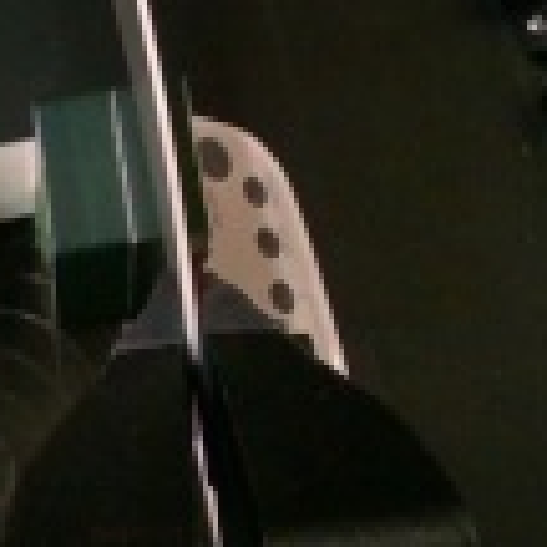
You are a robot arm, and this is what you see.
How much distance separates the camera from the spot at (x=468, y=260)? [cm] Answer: approx. 30.5 cm
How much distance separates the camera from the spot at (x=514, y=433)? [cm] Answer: approx. 28.7 cm
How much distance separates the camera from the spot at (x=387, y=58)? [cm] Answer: approx. 32.7 cm
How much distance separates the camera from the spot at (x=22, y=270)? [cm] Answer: approx. 23.3 cm
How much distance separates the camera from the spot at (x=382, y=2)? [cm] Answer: approx. 33.6 cm
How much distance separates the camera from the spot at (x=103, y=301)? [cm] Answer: approx. 22.4 cm
